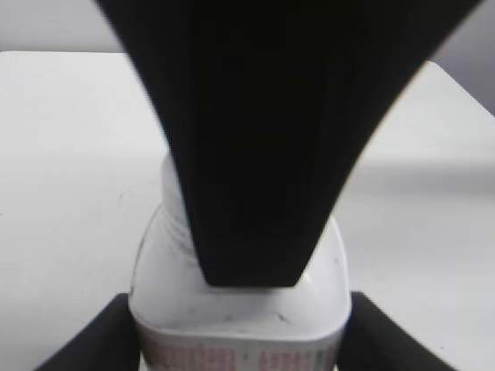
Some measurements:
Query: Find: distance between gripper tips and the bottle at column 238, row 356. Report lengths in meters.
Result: about 0.022 meters
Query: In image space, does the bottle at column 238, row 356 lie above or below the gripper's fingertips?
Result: below
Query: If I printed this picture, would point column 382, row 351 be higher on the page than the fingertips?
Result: no
